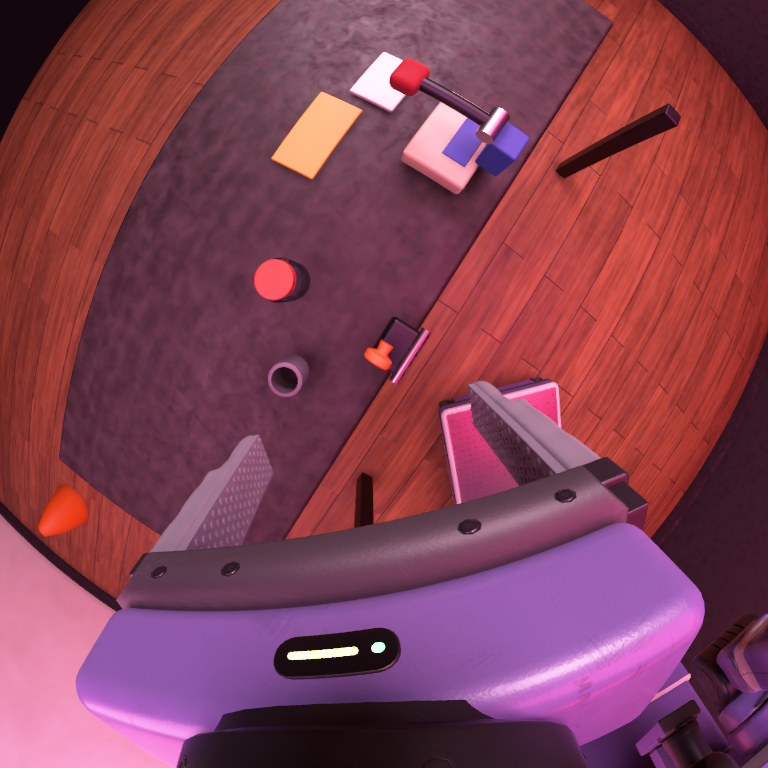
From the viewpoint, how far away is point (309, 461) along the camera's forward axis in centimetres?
74.8

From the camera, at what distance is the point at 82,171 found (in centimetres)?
118.1

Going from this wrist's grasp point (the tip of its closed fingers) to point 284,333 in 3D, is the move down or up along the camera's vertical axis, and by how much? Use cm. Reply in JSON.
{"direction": "up", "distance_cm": 12.2}

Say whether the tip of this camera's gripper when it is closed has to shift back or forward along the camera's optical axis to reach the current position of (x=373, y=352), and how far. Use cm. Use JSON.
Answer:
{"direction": "forward", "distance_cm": 40.1}

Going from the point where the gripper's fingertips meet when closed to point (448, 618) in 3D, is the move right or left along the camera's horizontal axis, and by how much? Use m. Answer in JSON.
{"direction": "right", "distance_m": 0.018}

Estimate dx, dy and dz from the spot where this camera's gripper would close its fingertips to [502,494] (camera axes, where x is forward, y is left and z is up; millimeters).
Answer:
(-113, -34, 1)

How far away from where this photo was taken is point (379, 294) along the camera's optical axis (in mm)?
666

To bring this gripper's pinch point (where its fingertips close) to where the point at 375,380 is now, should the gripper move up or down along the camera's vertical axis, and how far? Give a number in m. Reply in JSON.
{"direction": "up", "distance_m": 0.031}

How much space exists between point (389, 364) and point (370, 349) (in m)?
0.04

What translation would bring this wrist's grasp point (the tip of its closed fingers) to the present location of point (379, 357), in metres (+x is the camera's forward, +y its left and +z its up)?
(0.398, -0.002, 0.067)

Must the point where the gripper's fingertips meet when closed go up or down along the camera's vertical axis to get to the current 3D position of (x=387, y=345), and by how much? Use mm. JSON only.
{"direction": "up", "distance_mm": 88}

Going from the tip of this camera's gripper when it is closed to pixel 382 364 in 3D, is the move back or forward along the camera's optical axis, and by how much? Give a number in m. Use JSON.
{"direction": "forward", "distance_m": 0.402}

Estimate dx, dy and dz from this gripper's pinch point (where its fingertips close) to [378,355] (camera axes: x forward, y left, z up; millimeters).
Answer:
(400, 0, 71)

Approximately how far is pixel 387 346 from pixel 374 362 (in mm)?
35

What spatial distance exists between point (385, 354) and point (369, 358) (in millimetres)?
29

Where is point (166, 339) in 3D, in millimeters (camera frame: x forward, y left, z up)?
(667, 463, 95)

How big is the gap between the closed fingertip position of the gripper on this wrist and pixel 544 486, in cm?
12.3

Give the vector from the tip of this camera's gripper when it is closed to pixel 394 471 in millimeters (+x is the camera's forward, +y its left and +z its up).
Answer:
(1464, -58, -384)

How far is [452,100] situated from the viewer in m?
0.43

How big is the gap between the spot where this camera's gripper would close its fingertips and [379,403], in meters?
1.38
